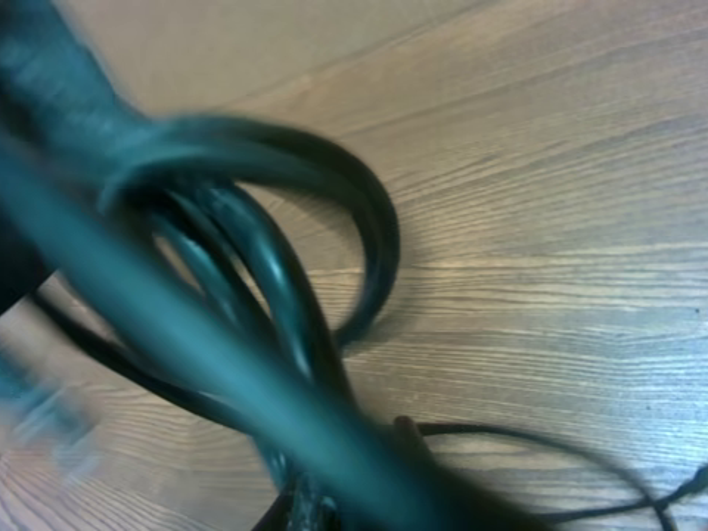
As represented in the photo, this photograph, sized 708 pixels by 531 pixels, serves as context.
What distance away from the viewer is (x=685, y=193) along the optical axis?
14.18 inches

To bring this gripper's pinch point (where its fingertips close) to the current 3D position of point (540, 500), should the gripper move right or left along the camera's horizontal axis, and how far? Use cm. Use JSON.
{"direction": "right", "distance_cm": 12.8}

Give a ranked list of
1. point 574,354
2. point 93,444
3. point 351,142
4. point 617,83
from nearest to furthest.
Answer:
point 574,354, point 617,83, point 351,142, point 93,444

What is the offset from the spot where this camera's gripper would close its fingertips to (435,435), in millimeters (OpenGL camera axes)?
(64, -109, -305)

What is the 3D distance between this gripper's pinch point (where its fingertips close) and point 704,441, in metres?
0.303

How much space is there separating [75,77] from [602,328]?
14.33 inches

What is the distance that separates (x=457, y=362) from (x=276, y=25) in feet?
1.947

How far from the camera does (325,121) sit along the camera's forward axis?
2.330 ft

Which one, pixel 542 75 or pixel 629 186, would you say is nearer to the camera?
pixel 629 186

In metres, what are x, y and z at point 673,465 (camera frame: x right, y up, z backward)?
(0.207, -0.129, -0.295)

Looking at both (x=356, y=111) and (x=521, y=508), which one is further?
(x=356, y=111)

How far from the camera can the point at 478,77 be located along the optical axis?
558 millimetres

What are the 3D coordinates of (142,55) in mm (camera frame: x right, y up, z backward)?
(-376, 376, -872)

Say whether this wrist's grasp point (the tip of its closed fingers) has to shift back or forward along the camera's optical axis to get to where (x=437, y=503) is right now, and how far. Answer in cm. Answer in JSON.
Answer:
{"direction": "back", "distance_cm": 3.5}

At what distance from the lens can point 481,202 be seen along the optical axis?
1.561ft

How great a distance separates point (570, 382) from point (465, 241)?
0.556ft

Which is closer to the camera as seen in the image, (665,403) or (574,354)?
(665,403)

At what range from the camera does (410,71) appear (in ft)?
2.107

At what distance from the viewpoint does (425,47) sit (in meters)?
0.646

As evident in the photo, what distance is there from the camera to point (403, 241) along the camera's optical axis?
516mm

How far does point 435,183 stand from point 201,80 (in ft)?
1.907

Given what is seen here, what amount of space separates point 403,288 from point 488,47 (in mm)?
321

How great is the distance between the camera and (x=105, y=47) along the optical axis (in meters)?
0.876

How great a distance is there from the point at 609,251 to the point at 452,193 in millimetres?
177

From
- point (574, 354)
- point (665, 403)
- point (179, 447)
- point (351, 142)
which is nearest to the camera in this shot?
point (665, 403)

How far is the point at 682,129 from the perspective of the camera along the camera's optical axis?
1.261 ft

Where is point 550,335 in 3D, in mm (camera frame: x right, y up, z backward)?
(160, -57, -378)
